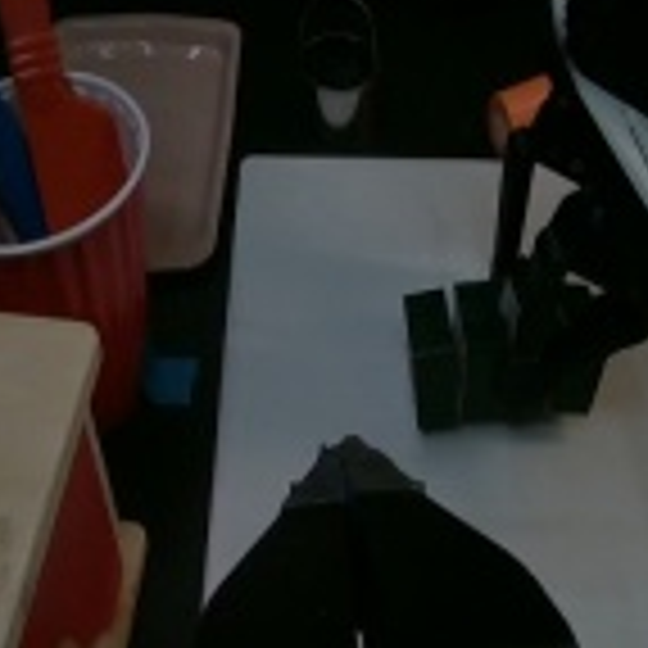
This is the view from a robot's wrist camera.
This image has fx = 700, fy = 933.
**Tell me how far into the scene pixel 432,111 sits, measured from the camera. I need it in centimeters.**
54.3 cm

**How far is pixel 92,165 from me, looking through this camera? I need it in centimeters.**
34.4 cm

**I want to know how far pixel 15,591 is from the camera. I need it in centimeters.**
19.6 cm

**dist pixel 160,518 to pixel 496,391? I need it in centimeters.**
17.5 cm

